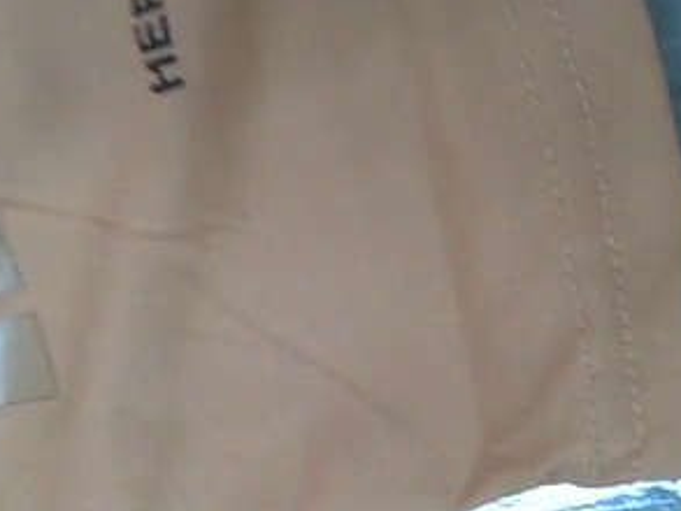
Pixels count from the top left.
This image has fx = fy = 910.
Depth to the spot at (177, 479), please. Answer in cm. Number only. 17.3
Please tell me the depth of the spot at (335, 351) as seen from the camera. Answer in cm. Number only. 15.9
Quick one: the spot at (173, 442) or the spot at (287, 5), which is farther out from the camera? spot at (173, 442)
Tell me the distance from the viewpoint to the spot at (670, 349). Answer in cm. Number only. 14.7
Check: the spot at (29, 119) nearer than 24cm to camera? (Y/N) Y.
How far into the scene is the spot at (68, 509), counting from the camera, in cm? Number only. 18.0
